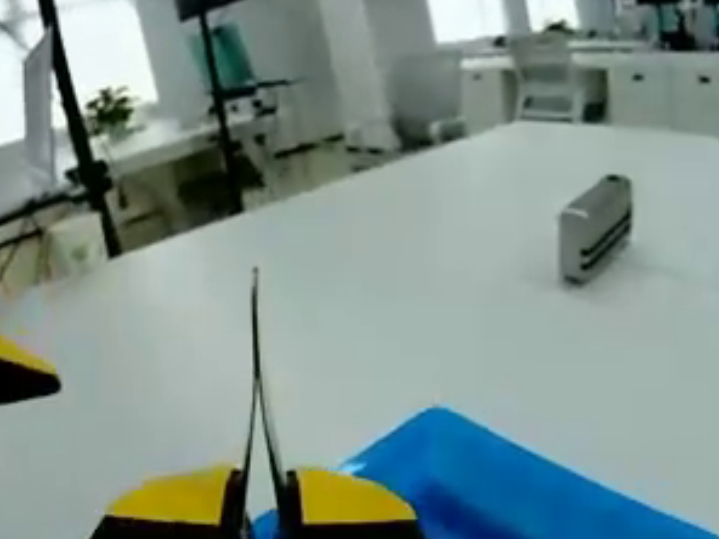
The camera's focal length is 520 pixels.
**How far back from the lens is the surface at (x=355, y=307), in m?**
0.466

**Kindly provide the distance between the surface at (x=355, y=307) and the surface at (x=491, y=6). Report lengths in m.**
5.827

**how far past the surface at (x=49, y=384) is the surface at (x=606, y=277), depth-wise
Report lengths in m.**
0.293

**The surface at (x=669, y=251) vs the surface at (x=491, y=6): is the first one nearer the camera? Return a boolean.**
True

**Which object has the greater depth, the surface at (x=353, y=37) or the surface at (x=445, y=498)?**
surface at (x=353, y=37)

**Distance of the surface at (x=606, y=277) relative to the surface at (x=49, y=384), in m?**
0.442

